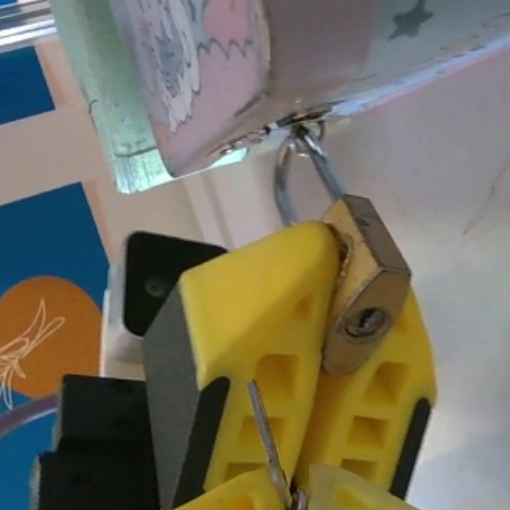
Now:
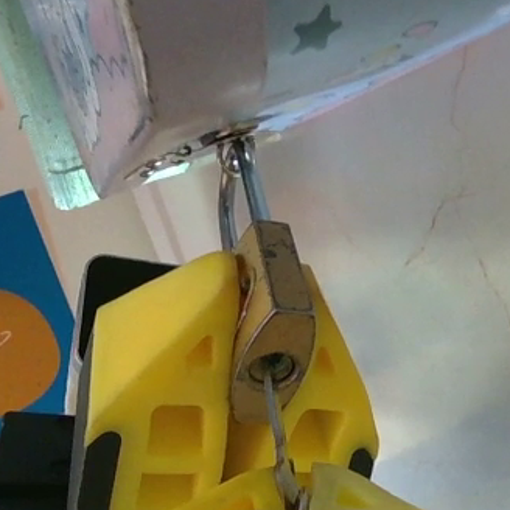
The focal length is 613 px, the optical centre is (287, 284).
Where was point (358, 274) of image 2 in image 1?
[414, 250]
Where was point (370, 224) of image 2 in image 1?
[429, 198]
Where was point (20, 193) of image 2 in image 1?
[79, 185]
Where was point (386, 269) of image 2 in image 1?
[443, 242]
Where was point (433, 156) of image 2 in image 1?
[495, 124]
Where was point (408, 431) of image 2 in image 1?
[457, 407]
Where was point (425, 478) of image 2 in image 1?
[473, 454]
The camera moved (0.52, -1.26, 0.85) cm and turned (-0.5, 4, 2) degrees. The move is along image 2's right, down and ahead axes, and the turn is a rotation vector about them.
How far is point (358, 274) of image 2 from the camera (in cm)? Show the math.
Same point in image 1: (414, 250)
Lens distortion: small
Corrected for the turn = (414, 250) rotated by (0.5, -4, -2) degrees = (369, 241)
Parallax in y = 241 - 274 = -33 px
Pixels from centre = 241 - 284 = -43 px
Depth = (focal length * move down - pixels from centre * move ahead) / parallax = (613 * (-1.26) - (-43) * 0.85) / (-33) = (-772.38 - (-36.55)) / (-33) = -735.83 / (-33) = 22.3 cm
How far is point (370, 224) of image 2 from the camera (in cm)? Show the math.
Same point in image 1: (429, 198)
Lens distortion: small
Corrected for the turn = (429, 198) rotated by (0.5, -4, -2) degrees = (382, 190)
Parallax in y = 190 - 224 = -34 px
Pixels from centre = 190 - 284 = -94 px
Depth = (focal length * move down - pixels from centre * move ahead) / parallax = (613 * (-1.26) - (-94) * 0.85) / (-34) = (-772.38 - (-79.9)) / (-34) = -692.48 / (-34) = 20.4 cm
